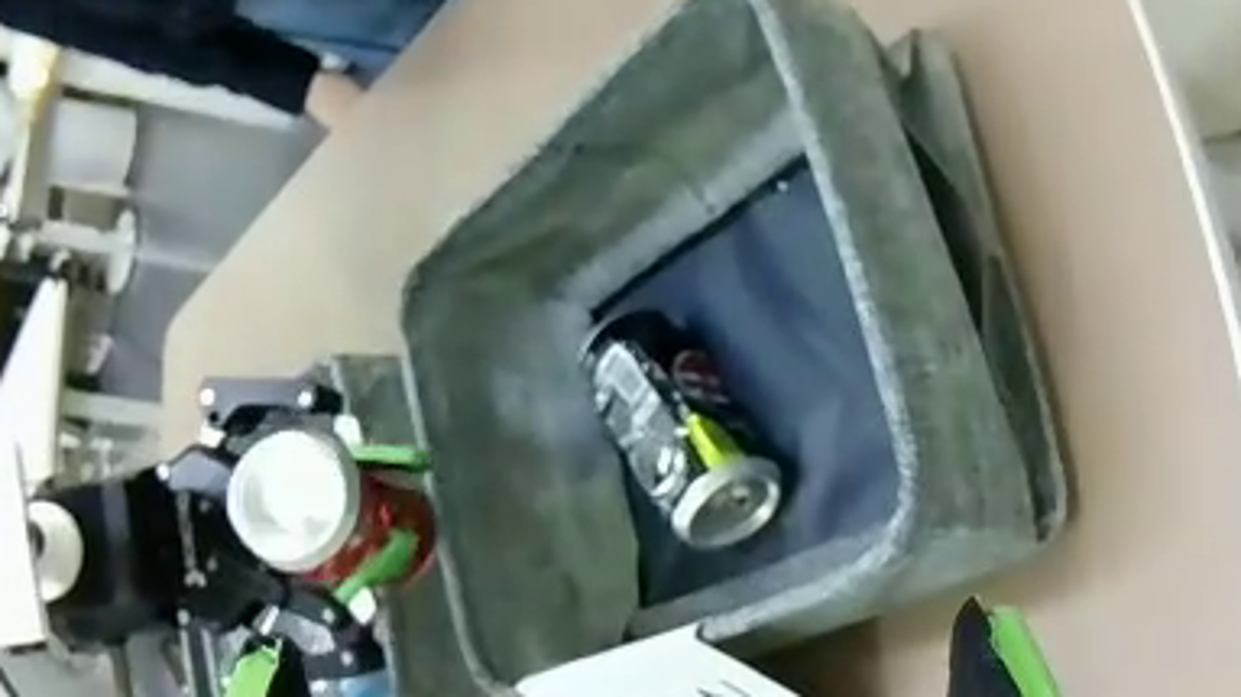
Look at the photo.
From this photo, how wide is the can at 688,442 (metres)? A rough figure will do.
0.05 m
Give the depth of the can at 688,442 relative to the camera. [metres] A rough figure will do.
0.50 m
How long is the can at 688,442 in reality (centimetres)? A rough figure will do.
11 cm
